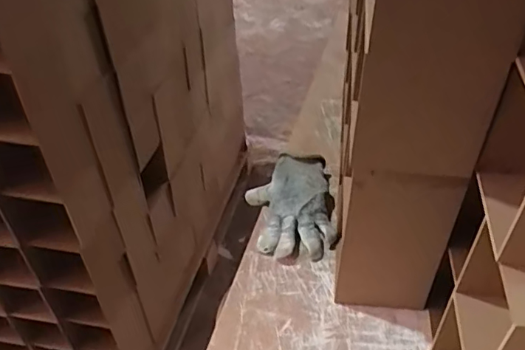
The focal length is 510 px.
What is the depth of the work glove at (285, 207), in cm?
72.2
